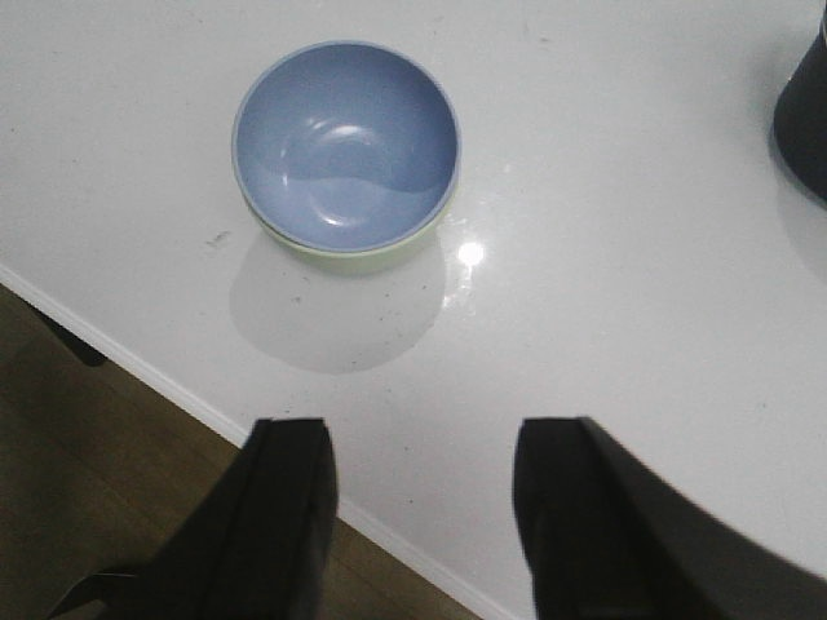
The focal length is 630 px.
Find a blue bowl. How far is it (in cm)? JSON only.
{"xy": [345, 136], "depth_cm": 42.9}
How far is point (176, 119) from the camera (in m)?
0.48
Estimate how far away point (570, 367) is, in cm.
39.3
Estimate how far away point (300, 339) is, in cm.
40.0
